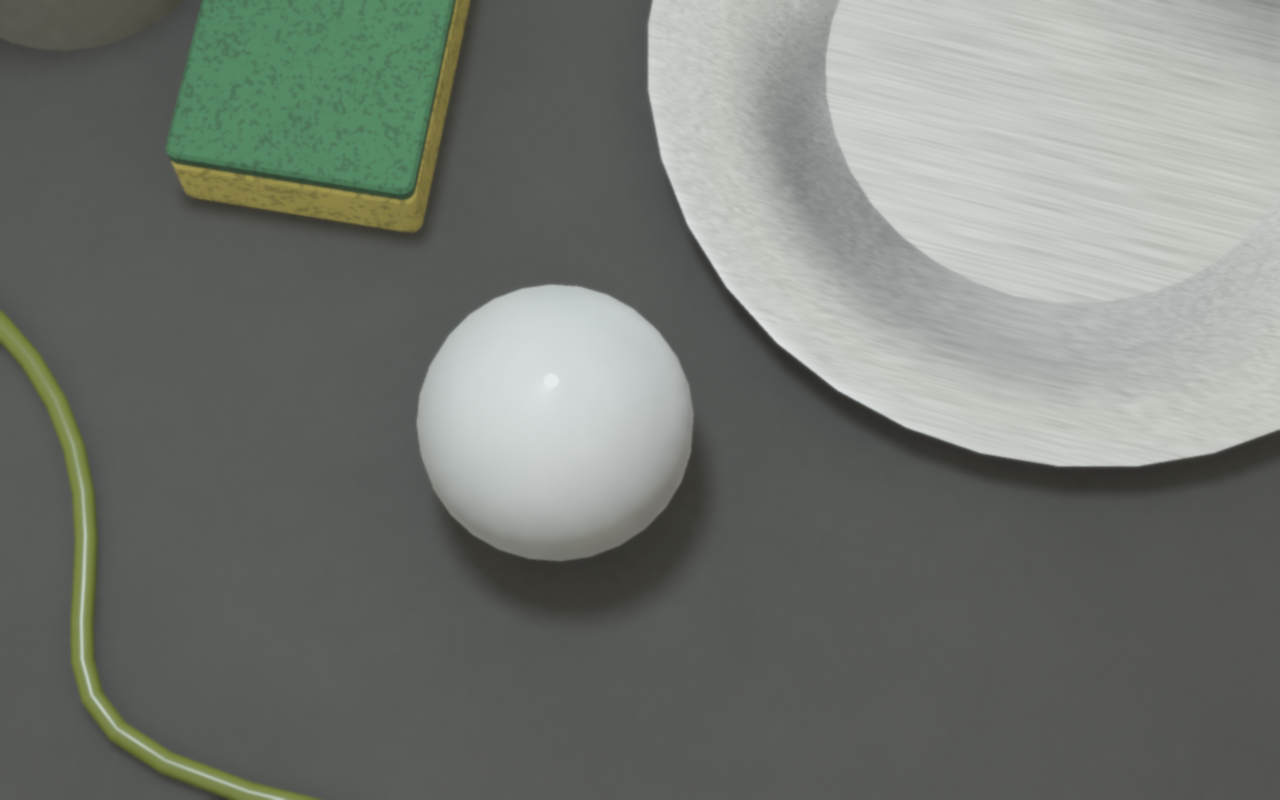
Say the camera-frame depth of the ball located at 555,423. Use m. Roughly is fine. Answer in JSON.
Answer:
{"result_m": 0.55}
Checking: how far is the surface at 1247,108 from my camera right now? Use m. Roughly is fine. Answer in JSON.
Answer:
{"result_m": 0.64}
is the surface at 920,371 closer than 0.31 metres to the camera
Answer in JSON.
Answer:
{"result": false}
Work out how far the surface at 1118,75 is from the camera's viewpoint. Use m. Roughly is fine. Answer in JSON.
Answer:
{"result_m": 0.64}
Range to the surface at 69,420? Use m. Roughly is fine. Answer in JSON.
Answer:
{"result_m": 0.61}
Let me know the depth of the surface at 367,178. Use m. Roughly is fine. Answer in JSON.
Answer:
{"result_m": 0.60}
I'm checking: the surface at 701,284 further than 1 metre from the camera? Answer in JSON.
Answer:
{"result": false}
